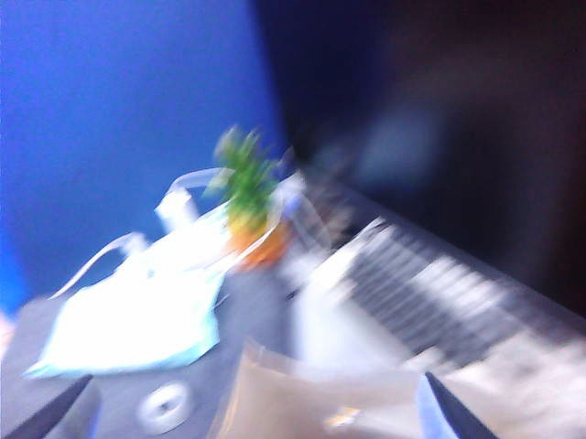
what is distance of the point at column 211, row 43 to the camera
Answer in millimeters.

622 mm.

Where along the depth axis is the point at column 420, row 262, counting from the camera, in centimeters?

58.4 cm.

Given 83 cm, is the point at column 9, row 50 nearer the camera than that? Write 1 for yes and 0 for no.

1

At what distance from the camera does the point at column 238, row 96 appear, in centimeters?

68.7 cm.

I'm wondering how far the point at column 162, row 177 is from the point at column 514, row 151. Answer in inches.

21.2 in.

